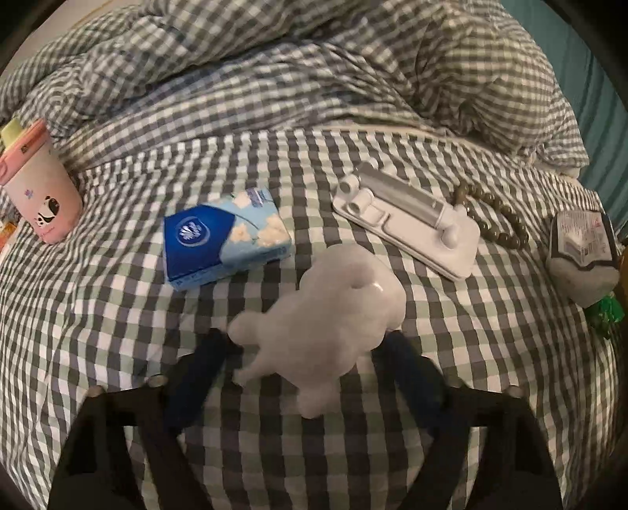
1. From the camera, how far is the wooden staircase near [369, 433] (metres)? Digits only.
can't see any wooden staircase
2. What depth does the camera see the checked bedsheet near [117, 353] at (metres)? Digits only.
0.102
